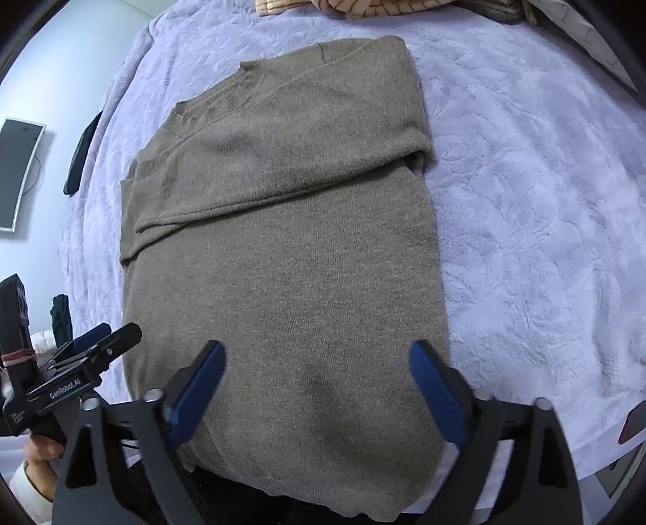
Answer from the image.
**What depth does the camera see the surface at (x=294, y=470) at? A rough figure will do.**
Looks like 7 inches.

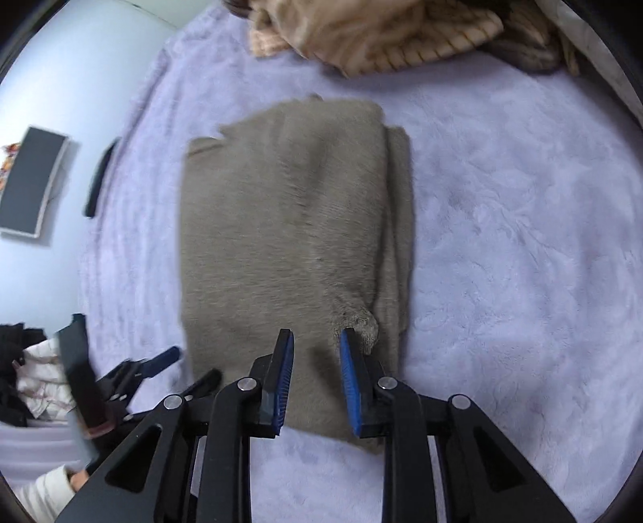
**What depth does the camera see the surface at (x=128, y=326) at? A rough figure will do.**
Looks like 14 inches.

